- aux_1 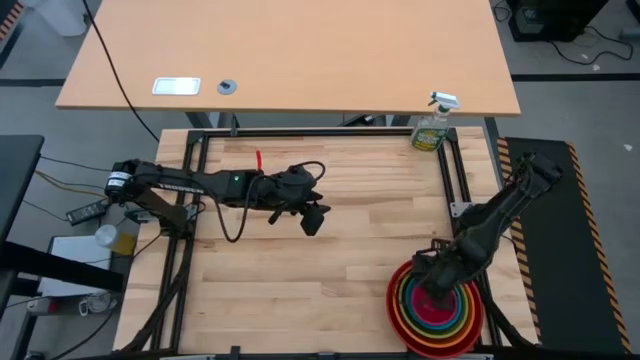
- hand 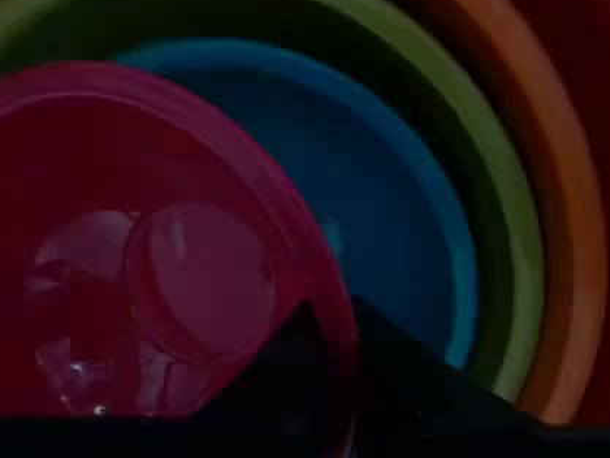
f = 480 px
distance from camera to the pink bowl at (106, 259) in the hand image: 129 mm
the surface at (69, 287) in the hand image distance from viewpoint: 130 mm
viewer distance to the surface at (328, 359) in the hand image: 78 mm
